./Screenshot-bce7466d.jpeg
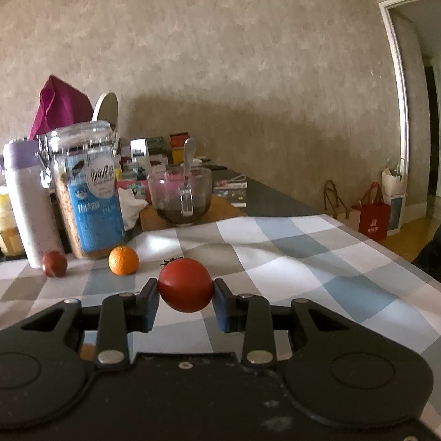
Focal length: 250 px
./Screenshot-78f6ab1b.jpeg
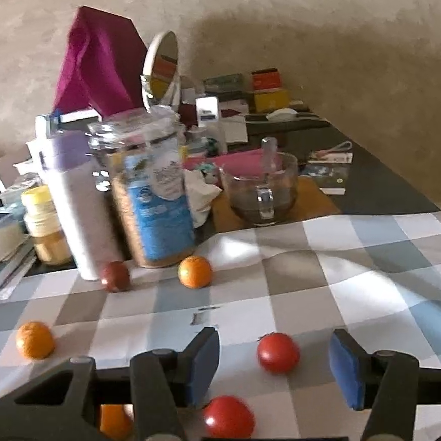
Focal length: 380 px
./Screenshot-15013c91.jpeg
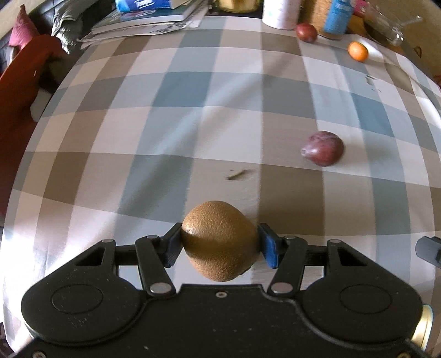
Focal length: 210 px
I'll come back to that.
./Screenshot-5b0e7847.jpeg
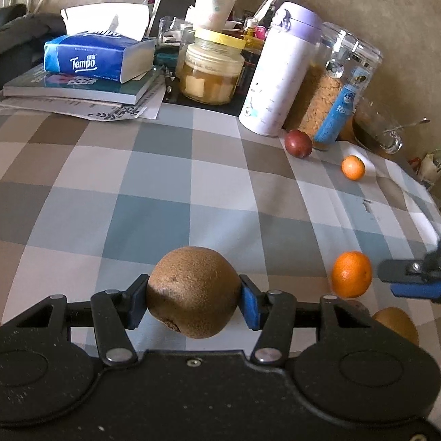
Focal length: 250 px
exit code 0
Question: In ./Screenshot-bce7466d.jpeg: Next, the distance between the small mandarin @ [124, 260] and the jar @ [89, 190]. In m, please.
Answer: Around 0.105 metres

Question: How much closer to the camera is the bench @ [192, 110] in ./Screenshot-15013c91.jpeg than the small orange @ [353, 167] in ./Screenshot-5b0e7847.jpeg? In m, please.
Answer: 0.092 metres

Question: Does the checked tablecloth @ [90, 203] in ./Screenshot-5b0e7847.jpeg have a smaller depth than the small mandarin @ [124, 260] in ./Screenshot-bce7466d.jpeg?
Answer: Yes

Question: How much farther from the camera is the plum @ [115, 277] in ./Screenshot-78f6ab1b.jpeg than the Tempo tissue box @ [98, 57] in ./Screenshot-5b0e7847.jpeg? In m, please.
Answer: 0.127 metres

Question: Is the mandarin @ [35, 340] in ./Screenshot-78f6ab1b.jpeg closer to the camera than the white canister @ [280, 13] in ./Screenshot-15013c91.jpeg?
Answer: No

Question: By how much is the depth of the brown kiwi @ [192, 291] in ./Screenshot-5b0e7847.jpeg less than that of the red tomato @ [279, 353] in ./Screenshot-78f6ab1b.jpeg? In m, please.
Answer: 0.174 metres

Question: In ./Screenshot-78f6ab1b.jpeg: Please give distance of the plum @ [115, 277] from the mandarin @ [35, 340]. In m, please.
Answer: Around 0.125 metres

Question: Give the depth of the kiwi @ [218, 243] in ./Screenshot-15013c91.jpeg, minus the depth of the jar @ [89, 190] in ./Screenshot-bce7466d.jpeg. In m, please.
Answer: -0.198 metres

